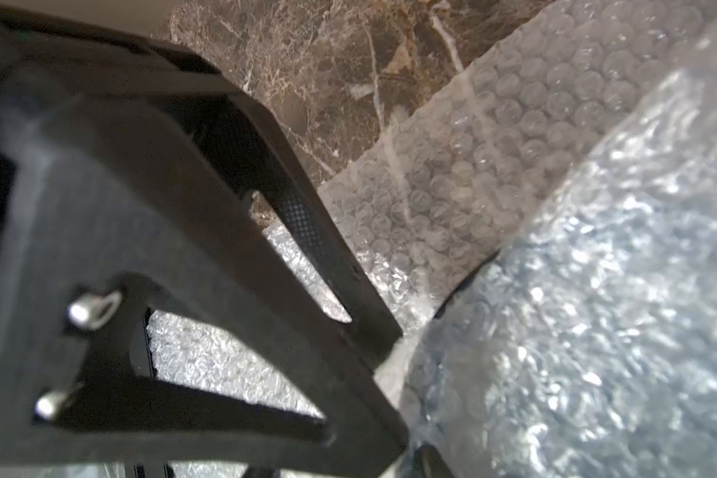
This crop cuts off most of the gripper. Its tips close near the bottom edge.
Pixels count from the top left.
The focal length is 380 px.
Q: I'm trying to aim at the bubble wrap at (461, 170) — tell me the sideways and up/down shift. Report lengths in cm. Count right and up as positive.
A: (4.9, 4.4)
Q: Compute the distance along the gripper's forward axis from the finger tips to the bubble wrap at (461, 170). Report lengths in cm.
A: 9.7
